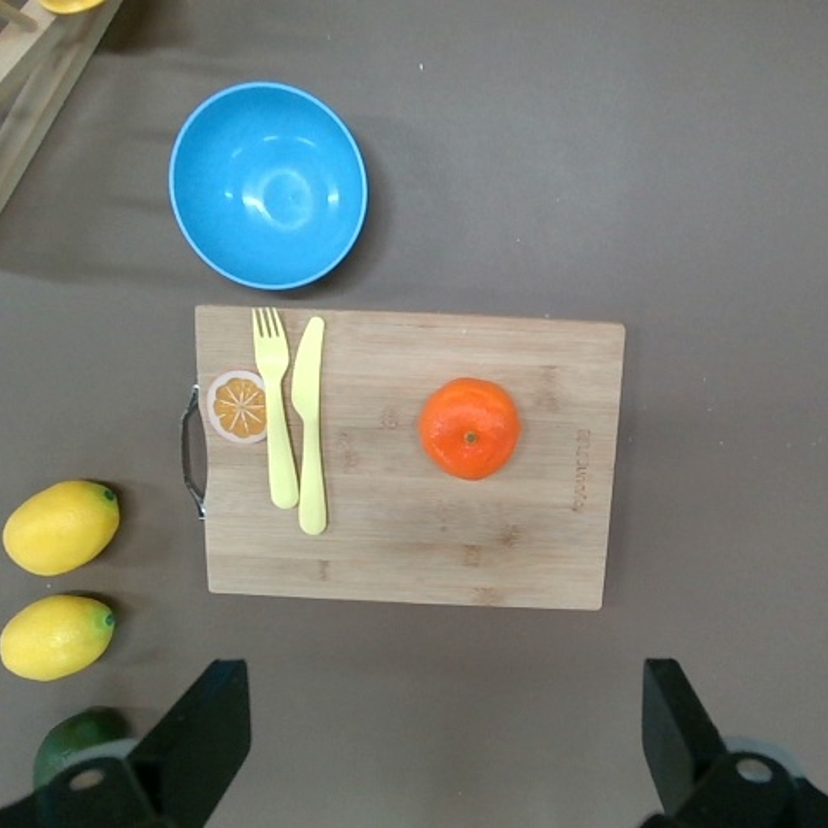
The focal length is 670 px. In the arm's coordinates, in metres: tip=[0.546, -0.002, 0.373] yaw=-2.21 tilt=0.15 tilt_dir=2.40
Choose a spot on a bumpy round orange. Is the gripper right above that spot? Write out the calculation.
Bumpy round orange: pixel (471, 426)
Going straight down, the gripper lands at: (481, 405)
Gap right in the image ~ -0.007 m
Gap up in the image ~ -0.015 m
Image right, in the arm's axes = (cos(yaw), sin(yaw)) = (cos(-2.21), sin(-2.21)) = (-0.597, -0.803)
Image up, in the arm's axes = (-sin(yaw), cos(yaw)) = (0.803, -0.597)
Move = gap right * image right + gap up * image up = -0.007 * (-0.597, -0.803) + (-0.015) * (0.803, -0.597) = (-0.008, 0.015) m
Goal = tip + move = (0.546, -0.002) + (-0.008, 0.015) = (0.538, 0.013) m
Distance to move = sqrt((-0.008)**2 + 0.015**2) = 0.017 m
Lined up (within 0.02 m)? 0.017 < 0.02, so yes
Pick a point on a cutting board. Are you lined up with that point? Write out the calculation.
Cutting board: pixel (418, 535)
Going straight down, the gripper lands at: (481, 405)
Gap right in the image ~ -0.057 m
Gap up in the image ~ -0.120 m
Image right, in the arm's axes = (cos(yaw), sin(yaw)) = (cos(-2.21), sin(-2.21)) = (-0.597, -0.803)
Image up, in the arm's axes = (-sin(yaw), cos(yaw)) = (0.803, -0.597)
Move = gap right * image right + gap up * image up = -0.057 * (-0.597, -0.803) + (-0.120) * (0.803, -0.597) = (-0.062, 0.117) m
Goal = tip + move = (0.546, -0.002) + (-0.062, 0.117) = (0.484, 0.115) m
Distance to move = sqrt((-0.062)**2 + 0.117**2) = 0.132 m
Lined up (within 0.02 m)? 0.132 >= 0.02, so no
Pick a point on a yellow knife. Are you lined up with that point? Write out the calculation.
Yellow knife: pixel (309, 352)
Going straight down, the gripper lands at: (481, 405)
Gap right in the image ~ -0.134 m
Gap up in the image ~ 0.033 m
Image right, in the arm's axes = (cos(yaw), sin(yaw)) = (cos(-2.21), sin(-2.21)) = (-0.597, -0.803)
Image up, in the arm's axes = (-sin(yaw), cos(yaw)) = (0.803, -0.597)
Move = gap right * image right + gap up * image up = -0.134 * (-0.597, -0.803) + 0.033 * (0.803, -0.597) = (0.106, 0.088) m
Goal = tip + move = (0.546, -0.002) + (0.106, 0.088) = (0.652, 0.086) m
Distance to move = sqrt(0.106**2 + 0.088**2) = 0.138 m
Lined up (within 0.02 m)? 0.138 >= 0.02, so no
